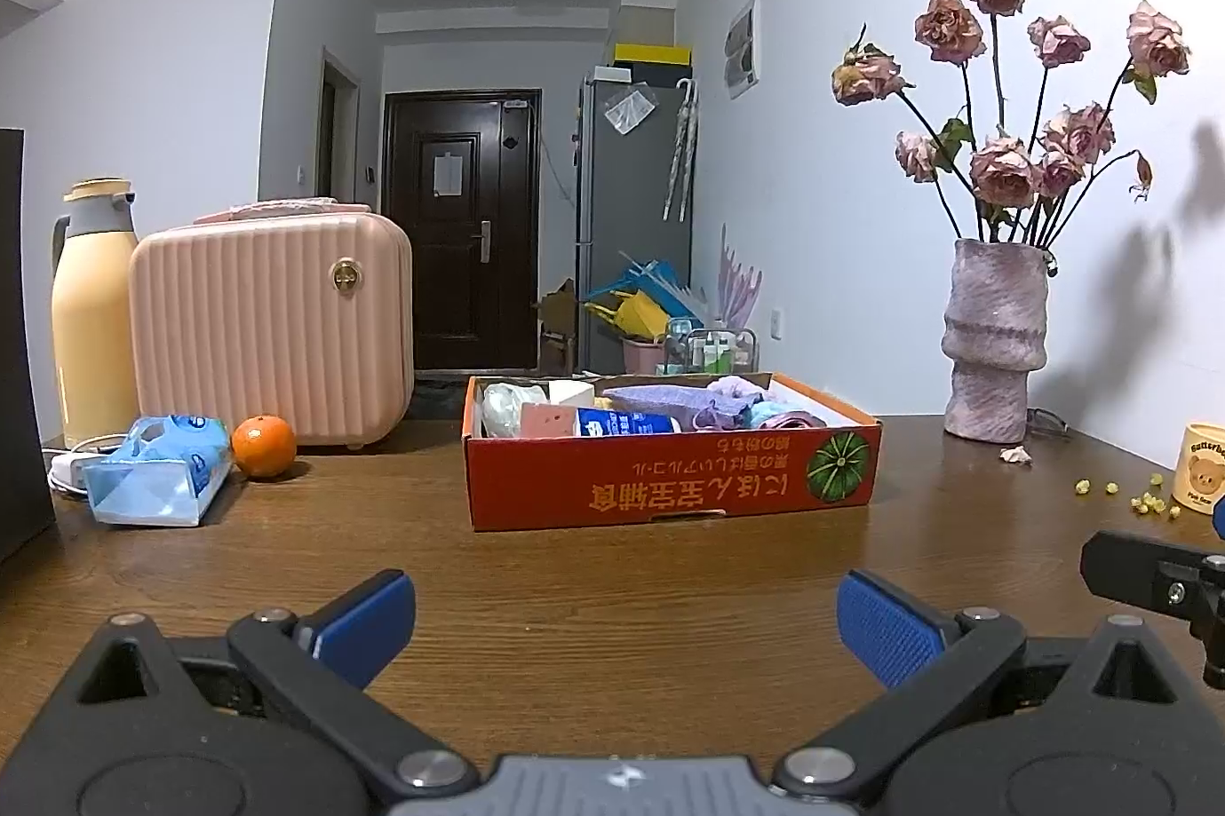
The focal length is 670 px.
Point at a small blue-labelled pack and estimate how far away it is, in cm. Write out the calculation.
Position in the image: (624, 425)
Edge pixels: (577, 422), (679, 428)
Size in the image = sqrt((679 - 577)^2 + (428 - 422)^2) = 102 px
True size: about 7.9 cm
Distance from the camera = focal length * true size / size in the image = 670 * 7.9 / 102 = 51.9 cm
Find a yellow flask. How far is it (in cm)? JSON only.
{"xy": [95, 326], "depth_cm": 54.6}
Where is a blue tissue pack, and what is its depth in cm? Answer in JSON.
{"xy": [157, 481], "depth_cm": 41.4}
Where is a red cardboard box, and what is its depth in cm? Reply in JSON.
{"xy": [672, 490], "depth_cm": 48.5}
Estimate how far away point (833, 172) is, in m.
1.62
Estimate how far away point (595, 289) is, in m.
3.17
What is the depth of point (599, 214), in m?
3.10
